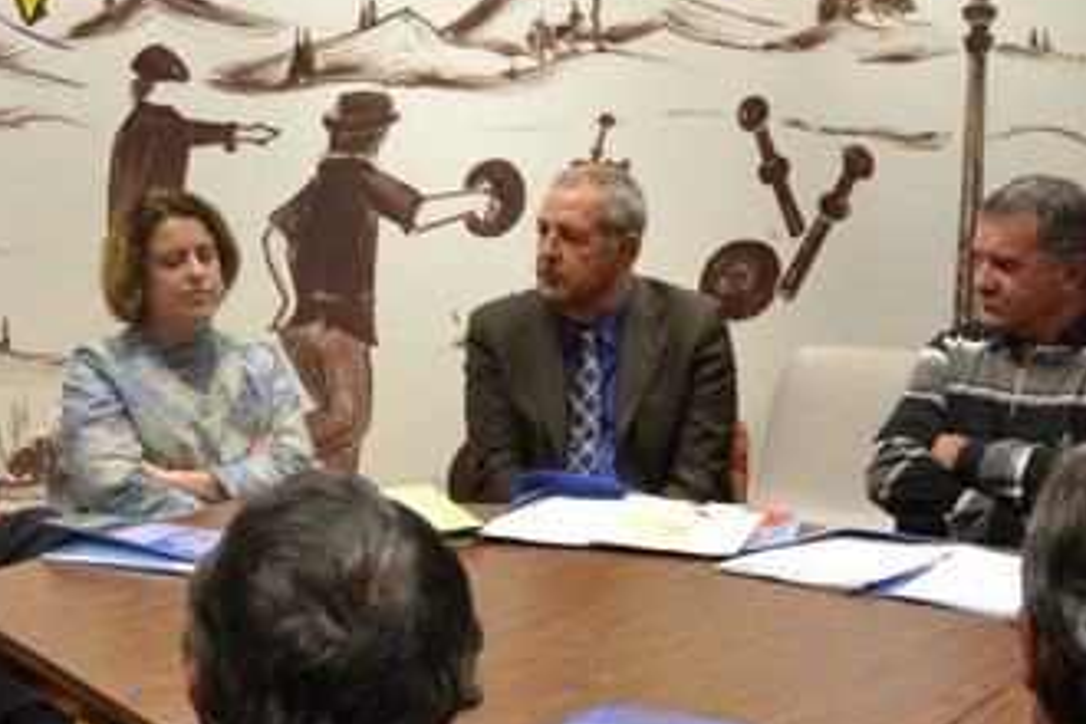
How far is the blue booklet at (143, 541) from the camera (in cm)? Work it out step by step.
Endpoints: (50, 522), (221, 537)
Real size ≈ 27.6 cm
Size in pixels = sqrt((221 - 50)^2 + (537 - 522)^2) = 172 px
Focal length ≈ 1870 px
Distance from the camera = focal length * real size / size in pixels = 1870 * 27.6 / 172 = 300.1 cm
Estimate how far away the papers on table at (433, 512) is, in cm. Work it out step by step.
Endpoints: (396, 485), (472, 537)
Real size ≈ 15.8 cm
Size in pixels = sqrt((472 - 396)^2 + (537 - 485)^2) = 92 px
Distance from the camera = focal length * real size / size in pixels = 1870 * 15.8 / 92 = 321.2 cm
